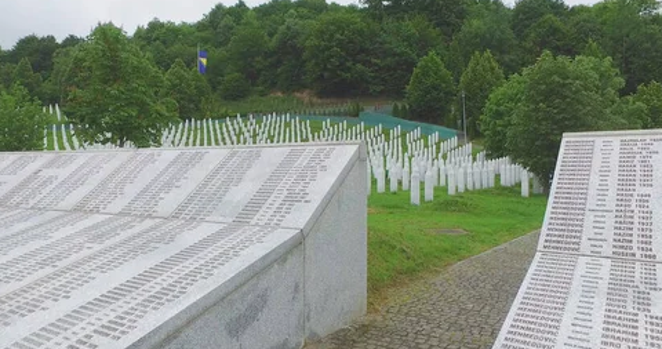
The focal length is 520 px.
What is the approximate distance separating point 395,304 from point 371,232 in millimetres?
2211

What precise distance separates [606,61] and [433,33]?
42.5 metres

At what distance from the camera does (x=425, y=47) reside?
2970 inches

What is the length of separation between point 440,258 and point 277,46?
73.4 meters

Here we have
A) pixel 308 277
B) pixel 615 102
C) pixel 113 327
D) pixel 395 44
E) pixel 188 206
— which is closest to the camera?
pixel 113 327

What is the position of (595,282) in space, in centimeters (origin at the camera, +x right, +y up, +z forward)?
(176, -72, 356)

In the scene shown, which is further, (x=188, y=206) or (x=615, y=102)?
(x=615, y=102)

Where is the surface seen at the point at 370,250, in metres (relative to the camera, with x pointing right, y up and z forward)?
(0.59, -1.15, 7.90)

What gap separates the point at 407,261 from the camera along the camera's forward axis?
26.9 ft

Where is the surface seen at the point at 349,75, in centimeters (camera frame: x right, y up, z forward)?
(246, 1338, 7087)

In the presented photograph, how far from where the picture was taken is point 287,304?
4627mm

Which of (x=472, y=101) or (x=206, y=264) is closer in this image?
(x=206, y=264)

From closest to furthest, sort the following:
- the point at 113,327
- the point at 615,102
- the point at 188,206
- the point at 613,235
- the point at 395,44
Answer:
the point at 113,327 < the point at 613,235 < the point at 188,206 < the point at 615,102 < the point at 395,44

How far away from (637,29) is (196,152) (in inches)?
2858

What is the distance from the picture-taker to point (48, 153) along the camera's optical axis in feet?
28.5

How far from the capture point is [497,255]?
9.39m

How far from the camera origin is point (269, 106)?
228ft

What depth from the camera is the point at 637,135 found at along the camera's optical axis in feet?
15.7

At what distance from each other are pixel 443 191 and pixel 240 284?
1655 cm

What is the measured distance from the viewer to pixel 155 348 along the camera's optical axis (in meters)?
3.23

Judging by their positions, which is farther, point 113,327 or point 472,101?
point 472,101

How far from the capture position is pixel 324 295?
5.26 meters

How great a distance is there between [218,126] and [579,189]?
116ft
